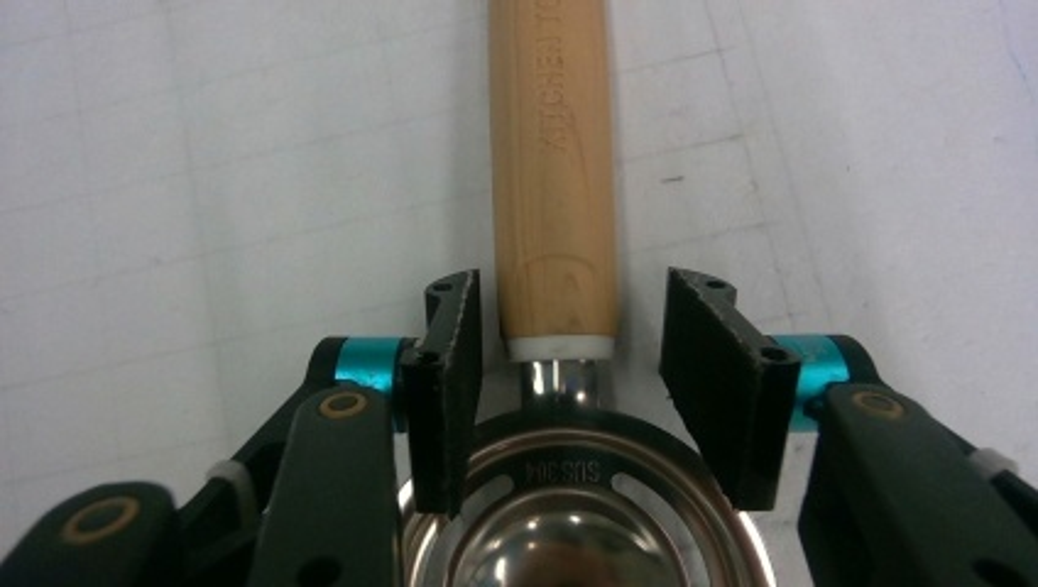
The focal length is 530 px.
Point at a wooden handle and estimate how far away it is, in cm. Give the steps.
Position in the image: (554, 172)
Edges: (492, 181), (612, 176)
Apparent size = √((612 - 492)² + (181 - 176)²) = 120 px
Real size ≈ 2.3 cm
Depth = focal length · real size / apparent size = 530 · 2.3 / 120 = 10.2 cm
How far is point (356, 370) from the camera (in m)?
0.071
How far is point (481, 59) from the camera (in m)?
0.114
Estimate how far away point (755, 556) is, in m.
0.079
